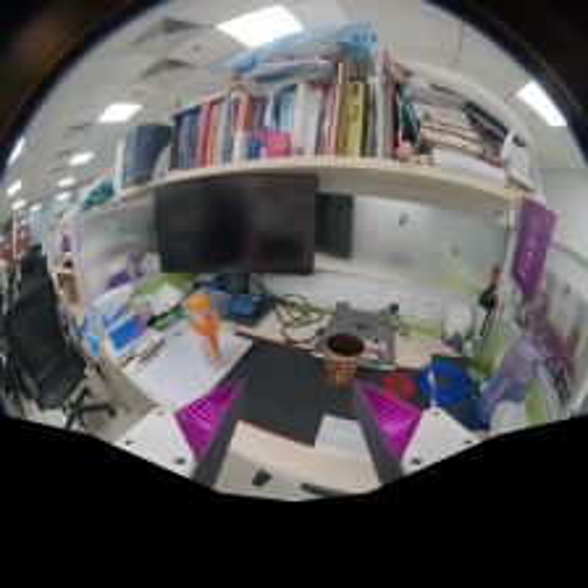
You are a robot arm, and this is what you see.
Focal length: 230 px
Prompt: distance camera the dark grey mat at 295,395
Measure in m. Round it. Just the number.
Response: 0.47

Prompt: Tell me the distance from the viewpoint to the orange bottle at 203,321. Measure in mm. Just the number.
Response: 448

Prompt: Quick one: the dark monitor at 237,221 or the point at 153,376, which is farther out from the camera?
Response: dark monitor at 237,221

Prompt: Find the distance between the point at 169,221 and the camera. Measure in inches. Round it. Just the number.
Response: 26

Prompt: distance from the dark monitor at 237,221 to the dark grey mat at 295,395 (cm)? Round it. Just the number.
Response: 52

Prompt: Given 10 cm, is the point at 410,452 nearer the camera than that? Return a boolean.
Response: True

